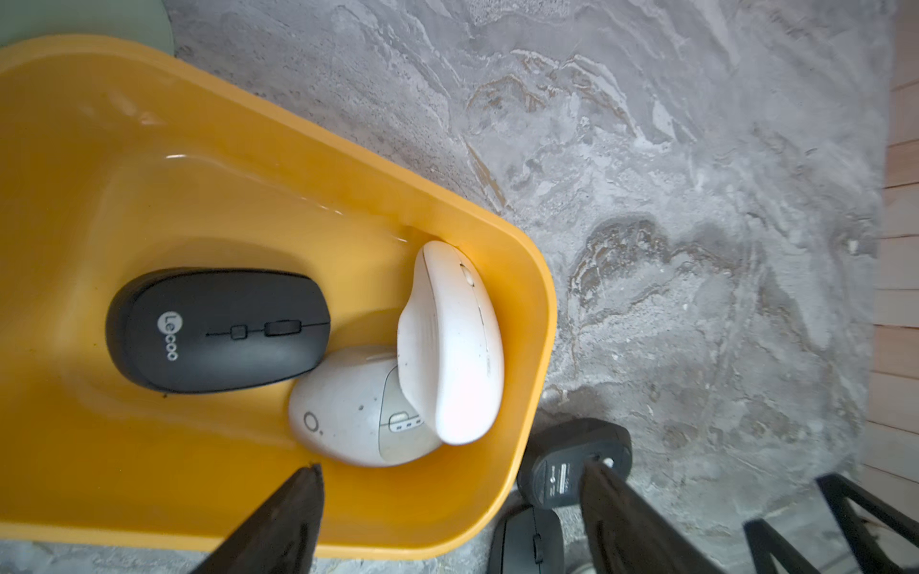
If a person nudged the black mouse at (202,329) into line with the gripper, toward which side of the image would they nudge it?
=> Right
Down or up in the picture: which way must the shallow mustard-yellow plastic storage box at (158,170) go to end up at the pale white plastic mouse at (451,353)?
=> Down
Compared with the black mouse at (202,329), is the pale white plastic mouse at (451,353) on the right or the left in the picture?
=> Right
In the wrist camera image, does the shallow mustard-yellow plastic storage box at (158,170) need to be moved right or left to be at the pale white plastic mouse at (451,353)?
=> Right
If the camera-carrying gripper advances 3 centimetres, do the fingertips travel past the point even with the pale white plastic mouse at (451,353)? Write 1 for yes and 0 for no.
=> 0
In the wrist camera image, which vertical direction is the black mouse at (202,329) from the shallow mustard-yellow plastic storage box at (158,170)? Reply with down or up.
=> Down
